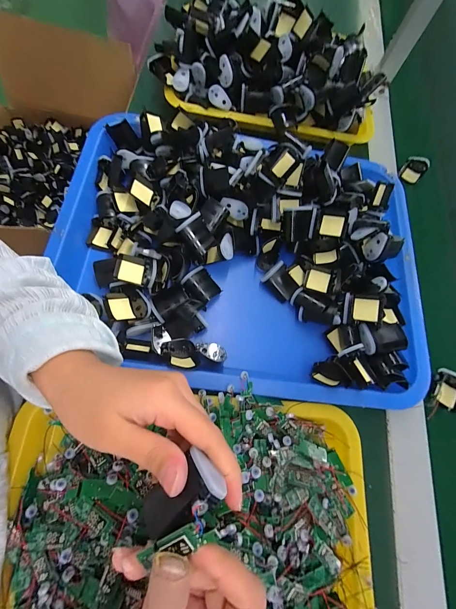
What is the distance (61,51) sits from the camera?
0.78 metres

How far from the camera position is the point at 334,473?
0.888ft

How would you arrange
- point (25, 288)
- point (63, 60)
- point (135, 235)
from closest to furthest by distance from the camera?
1. point (25, 288)
2. point (135, 235)
3. point (63, 60)

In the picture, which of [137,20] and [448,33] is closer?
[448,33]

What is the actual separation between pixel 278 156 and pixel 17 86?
3.598ft

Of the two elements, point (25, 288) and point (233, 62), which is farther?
point (233, 62)

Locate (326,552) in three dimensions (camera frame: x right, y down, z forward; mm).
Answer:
(85, 215, 239)

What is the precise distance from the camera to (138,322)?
30.0 cm

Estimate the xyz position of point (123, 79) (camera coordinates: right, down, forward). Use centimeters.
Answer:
(-32.2, -69.3, 85.1)

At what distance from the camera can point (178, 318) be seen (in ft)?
1.03

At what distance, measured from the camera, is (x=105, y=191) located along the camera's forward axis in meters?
0.35

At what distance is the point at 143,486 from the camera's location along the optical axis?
0.707 feet

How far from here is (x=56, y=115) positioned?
84.0 cm

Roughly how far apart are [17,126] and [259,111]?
86.9 centimetres

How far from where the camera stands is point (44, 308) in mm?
218

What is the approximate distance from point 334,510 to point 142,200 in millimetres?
381

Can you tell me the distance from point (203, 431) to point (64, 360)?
0.348 ft

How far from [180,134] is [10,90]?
1.04 meters

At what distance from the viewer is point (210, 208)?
32.9 centimetres

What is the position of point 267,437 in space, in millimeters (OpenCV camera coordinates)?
(38, 127, 263)

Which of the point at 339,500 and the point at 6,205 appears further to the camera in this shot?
the point at 6,205

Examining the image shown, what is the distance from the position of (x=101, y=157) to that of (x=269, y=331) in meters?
0.30

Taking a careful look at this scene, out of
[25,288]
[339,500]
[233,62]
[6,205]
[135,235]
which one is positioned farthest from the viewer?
[6,205]
